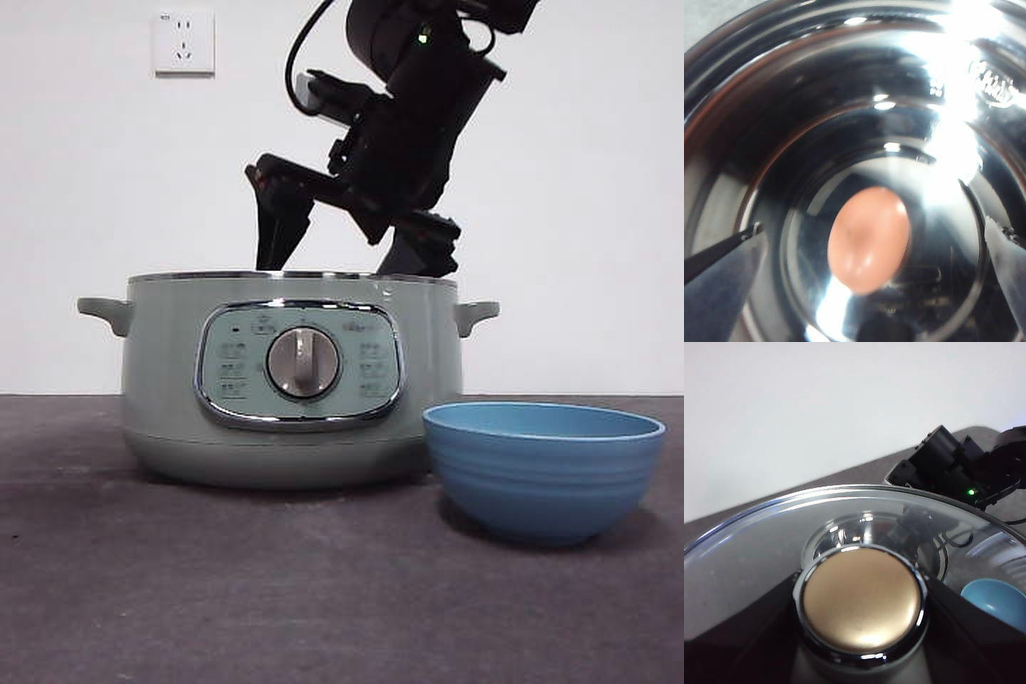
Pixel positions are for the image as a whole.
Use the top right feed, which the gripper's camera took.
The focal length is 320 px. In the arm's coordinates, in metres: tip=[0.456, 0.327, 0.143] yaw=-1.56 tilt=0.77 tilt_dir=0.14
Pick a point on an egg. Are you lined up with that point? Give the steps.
Egg: pixel (868, 240)
Where the gripper would land if it went straight down: (887, 247)
Error right in the picture ≈ -0.010 m
Error up in the picture ≈ 0.003 m
Picture right, in the arm's axes = (cos(yaw), sin(yaw)) = (cos(-1.56), sin(-1.56)) = (0.011, -1.000)
Picture up, in the arm's axes = (-sin(yaw), cos(yaw)) = (1.000, 0.011)
Move = error right × picture right + error up × picture up = -0.010 × (0.011, -1.000) + 0.003 × (1.000, 0.011) = (0.003, 0.010) m
Goal = tip + move = (0.456, 0.327) + (0.003, 0.010) = (0.459, 0.337) m
Distance to move = √(0.003² + 0.010²) = 0.010 m
Lined up (within 0.02 m)? 0.010 < 0.02, so yes
